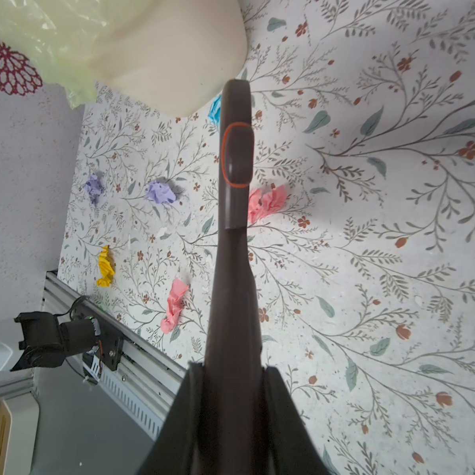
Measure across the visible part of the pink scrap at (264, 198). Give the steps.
Real size ≈ 4.0 cm
Opposite edges: (259, 188), (272, 214)
Size in pixels = √((272 - 259)² + (214 - 188)²) = 29 px
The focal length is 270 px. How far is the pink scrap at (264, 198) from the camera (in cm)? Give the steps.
Depth = focal length · real size / size in pixels = 270 · 4.0 / 29 = 37.2 cm
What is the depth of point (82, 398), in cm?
59.1
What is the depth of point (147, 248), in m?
0.500
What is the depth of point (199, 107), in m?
0.444
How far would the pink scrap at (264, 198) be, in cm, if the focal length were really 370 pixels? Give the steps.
Depth = focal length · real size / size in pixels = 370 · 4.0 / 29 = 51.0 cm
